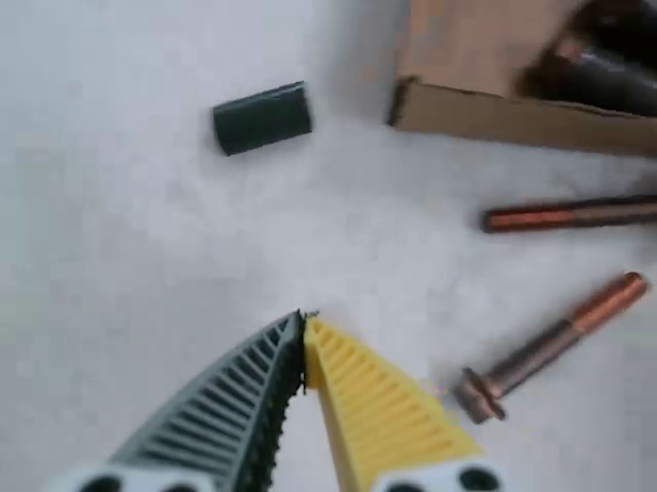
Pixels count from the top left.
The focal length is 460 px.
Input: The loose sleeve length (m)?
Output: 0.033 m
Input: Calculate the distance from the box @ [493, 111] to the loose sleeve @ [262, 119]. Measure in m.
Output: 0.074 m
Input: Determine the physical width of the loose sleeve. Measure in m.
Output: 0.017 m
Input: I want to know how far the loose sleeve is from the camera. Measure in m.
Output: 0.155 m
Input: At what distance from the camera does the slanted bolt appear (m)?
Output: 0.153 m
